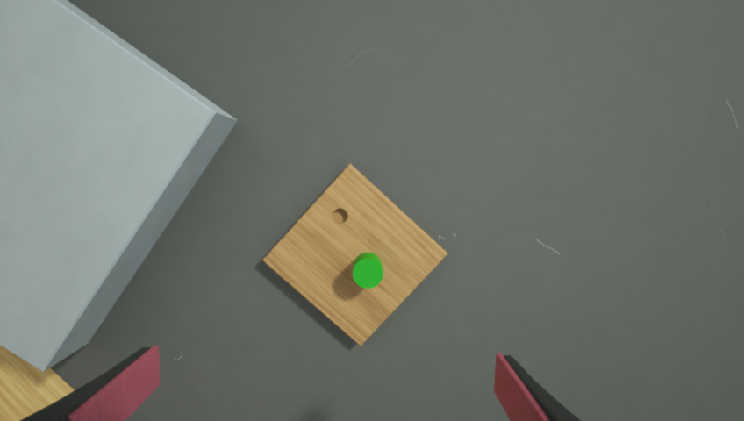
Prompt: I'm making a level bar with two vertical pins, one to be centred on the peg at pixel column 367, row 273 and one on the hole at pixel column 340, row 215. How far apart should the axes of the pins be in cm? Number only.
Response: 2.7

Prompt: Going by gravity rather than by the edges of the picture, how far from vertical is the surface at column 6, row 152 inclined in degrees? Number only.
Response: 90

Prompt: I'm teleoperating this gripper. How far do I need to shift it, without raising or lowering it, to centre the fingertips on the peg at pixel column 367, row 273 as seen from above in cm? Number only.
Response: 1.7

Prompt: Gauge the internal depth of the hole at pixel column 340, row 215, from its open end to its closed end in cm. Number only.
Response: 0.4

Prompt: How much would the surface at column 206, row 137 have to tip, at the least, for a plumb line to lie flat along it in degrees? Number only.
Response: 0

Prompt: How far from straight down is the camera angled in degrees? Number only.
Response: 6

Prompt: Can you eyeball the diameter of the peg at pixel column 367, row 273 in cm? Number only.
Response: 1.4

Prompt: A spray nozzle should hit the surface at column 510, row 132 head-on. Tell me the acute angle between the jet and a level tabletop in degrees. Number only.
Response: 90

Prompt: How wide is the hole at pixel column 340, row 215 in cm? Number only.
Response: 0.7

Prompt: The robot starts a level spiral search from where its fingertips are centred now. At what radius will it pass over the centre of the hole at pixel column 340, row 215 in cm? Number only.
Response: 3.6

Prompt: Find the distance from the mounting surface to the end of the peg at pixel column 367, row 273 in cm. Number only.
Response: 1.4

